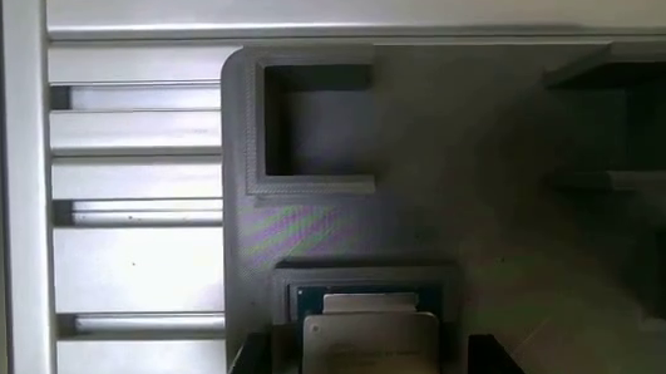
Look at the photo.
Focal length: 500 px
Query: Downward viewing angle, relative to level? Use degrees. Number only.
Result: 89
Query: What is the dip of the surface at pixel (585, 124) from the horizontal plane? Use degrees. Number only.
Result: 0
